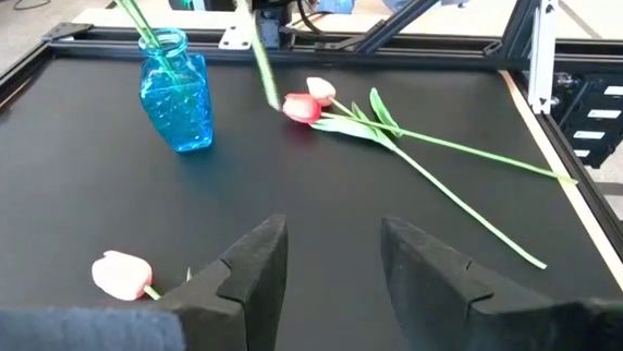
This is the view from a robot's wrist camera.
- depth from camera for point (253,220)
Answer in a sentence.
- It's about 0.343 m away.
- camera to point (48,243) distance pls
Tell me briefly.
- Around 0.324 m.
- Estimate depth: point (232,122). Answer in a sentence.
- I'd say 0.445 m.
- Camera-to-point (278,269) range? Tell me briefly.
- About 0.083 m from the camera.
